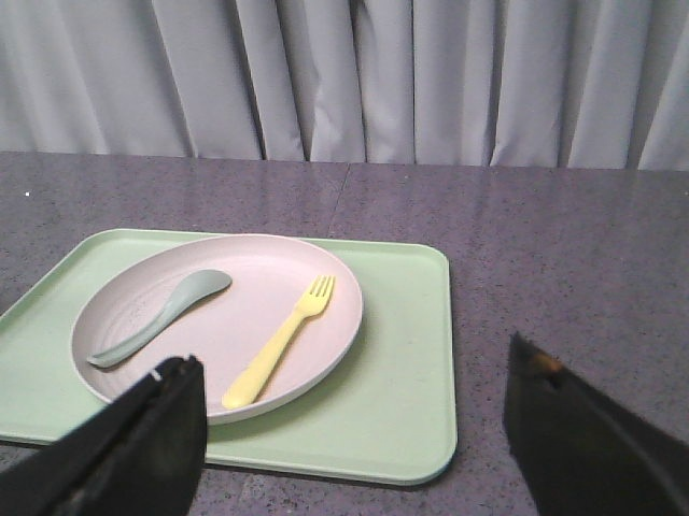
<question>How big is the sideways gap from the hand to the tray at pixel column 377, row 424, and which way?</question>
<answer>2.0 centimetres right.</answer>
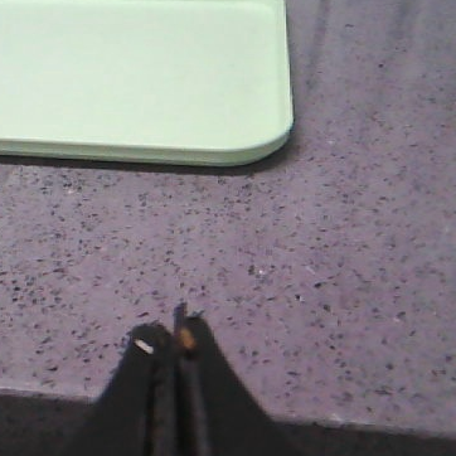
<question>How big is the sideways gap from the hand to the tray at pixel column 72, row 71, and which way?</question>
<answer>5.9 centimetres left.</answer>
